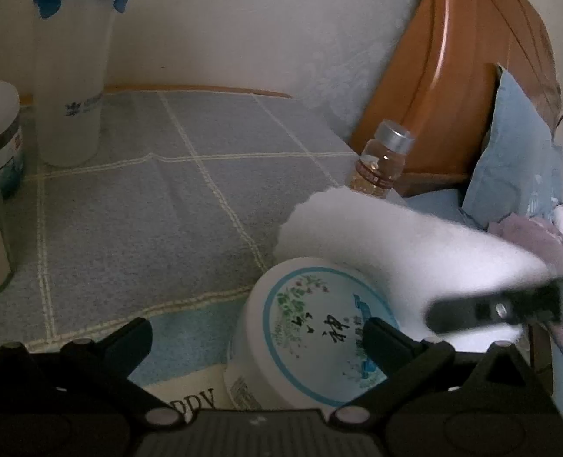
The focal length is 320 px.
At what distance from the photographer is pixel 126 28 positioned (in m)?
0.315

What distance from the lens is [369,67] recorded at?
1.900ft

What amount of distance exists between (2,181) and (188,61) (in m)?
0.313

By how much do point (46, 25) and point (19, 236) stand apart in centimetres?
14.9

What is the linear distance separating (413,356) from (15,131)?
10.73 inches

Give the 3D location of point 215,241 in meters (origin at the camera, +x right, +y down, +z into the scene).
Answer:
(-0.049, 0.010, 0.236)

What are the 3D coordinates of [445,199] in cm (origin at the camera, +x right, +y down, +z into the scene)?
(37.9, -7.1, 67.9)

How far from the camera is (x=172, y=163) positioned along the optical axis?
0.286 meters

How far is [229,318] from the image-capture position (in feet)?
0.643

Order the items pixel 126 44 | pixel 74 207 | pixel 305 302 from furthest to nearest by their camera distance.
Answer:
pixel 126 44 > pixel 74 207 > pixel 305 302

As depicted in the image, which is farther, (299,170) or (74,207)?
(299,170)

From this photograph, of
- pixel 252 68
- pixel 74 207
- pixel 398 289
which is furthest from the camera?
pixel 252 68

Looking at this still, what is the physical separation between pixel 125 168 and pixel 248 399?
217 millimetres

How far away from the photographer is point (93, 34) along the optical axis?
0.555ft

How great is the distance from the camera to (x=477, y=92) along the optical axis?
51.2 cm

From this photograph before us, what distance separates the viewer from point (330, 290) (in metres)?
0.166

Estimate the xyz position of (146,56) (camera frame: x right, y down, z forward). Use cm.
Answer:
(-17.4, -23.1, 36.0)

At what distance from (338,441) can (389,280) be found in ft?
0.452

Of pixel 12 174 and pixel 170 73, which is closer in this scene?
pixel 12 174

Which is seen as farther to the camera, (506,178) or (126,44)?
(506,178)

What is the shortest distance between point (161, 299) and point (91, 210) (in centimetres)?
9.3

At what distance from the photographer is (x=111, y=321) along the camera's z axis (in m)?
0.164

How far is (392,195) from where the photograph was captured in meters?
0.392
